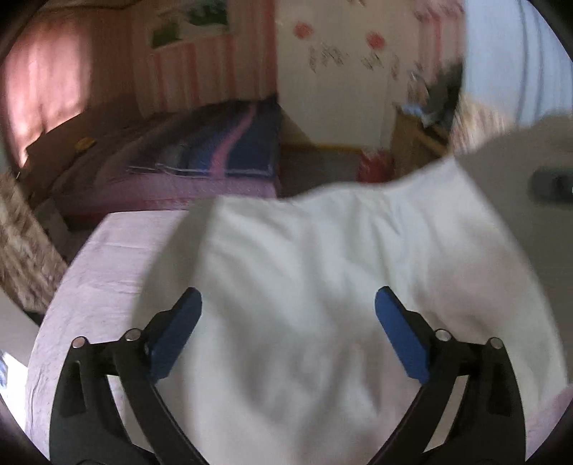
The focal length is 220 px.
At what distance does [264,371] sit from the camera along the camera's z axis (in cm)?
17.8

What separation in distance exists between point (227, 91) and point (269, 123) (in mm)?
1537

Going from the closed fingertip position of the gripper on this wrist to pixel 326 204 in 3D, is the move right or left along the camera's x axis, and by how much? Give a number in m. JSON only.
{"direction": "right", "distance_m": 0.053}

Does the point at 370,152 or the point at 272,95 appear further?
the point at 272,95

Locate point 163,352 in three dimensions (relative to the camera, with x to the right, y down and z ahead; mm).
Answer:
(-47, 47, 65)

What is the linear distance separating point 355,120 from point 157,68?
2.75 metres

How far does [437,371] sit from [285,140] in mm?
2520

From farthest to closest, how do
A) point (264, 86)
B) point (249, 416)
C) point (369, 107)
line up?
point (264, 86) > point (369, 107) > point (249, 416)

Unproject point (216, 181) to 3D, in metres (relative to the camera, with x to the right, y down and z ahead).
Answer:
(-0.373, -0.255, 1.110)

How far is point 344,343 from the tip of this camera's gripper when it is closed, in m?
0.12

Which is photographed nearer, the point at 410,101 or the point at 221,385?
the point at 221,385

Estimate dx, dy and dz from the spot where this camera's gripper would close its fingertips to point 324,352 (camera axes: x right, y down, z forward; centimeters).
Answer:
(3.7, 8.6, 5.9)

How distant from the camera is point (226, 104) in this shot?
2.30 m

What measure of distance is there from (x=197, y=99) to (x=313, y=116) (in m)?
1.64

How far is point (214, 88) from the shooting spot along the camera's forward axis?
2391 millimetres

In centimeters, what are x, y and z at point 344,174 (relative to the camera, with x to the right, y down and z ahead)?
(53.8, -51.4, 199.3)

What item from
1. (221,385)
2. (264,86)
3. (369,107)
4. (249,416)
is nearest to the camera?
(249,416)

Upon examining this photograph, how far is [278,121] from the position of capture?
1601mm

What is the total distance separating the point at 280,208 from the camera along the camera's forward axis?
29.2cm

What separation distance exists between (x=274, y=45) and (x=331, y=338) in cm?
299.1

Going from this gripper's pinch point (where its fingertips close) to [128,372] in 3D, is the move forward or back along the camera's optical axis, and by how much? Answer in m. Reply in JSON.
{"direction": "back", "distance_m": 0.086}

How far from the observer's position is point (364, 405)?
14.4 cm

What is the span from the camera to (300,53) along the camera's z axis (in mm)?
1695

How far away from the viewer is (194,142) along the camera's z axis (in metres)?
1.21

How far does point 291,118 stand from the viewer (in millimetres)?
2179

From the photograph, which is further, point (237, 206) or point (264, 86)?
point (264, 86)

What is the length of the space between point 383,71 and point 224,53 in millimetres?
1923
